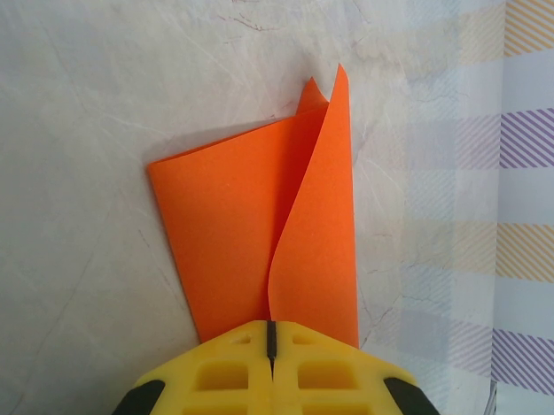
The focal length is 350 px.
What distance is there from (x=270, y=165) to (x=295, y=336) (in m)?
0.04

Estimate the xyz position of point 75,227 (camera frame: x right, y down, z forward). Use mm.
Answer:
(-36, 4, 60)

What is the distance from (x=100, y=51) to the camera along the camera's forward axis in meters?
0.06

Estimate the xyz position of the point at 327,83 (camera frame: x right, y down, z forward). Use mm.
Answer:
(18, -44, 125)

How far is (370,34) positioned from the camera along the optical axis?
0.497 ft

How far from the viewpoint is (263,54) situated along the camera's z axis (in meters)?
0.10

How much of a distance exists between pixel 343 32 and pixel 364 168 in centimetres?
5.5

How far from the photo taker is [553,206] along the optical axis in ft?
1.74

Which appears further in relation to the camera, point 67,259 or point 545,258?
point 545,258

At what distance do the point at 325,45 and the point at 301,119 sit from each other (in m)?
0.04

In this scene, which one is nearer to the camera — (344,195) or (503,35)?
(344,195)

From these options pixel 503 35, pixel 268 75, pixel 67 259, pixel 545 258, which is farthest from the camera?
pixel 545 258

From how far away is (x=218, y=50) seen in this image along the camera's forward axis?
0.09 m

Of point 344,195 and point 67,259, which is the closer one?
point 67,259

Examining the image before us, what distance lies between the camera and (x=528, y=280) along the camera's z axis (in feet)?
1.80

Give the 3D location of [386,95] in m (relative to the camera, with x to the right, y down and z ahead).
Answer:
(0.053, -0.054, 0.168)

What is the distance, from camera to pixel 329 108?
107mm

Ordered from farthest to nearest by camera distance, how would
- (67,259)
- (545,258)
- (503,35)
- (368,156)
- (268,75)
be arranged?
1. (545,258)
2. (503,35)
3. (368,156)
4. (268,75)
5. (67,259)

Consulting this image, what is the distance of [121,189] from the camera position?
0.07 meters

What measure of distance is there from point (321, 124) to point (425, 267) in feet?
0.53

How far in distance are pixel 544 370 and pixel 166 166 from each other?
69.3cm

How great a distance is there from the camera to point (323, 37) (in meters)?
0.12

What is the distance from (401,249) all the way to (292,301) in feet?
0.36
